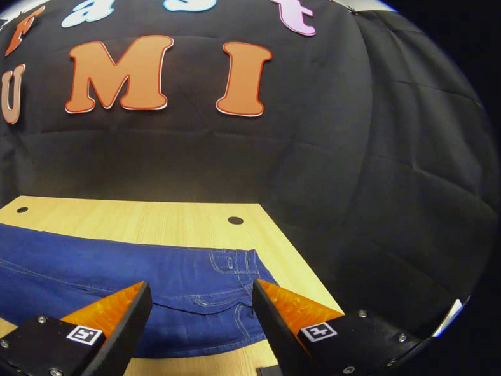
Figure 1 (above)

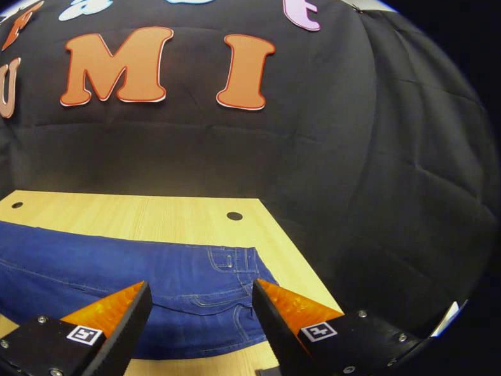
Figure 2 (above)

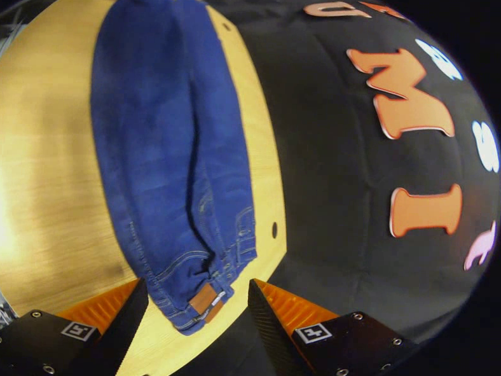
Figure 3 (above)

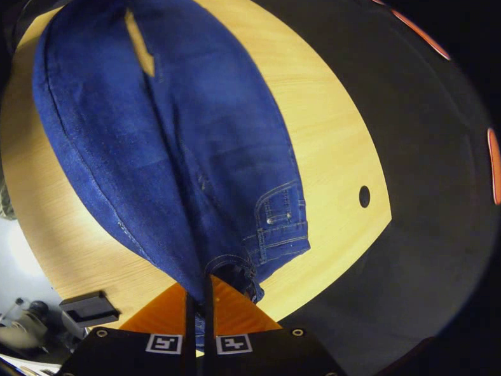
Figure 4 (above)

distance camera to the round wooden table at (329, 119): 15 in
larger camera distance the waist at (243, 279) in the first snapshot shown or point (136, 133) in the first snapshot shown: point (136, 133) in the first snapshot shown
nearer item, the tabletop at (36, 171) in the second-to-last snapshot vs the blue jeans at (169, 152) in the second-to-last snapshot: the tabletop
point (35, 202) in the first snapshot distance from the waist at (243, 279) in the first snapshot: 31 in
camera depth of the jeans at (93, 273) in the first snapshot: 11 in
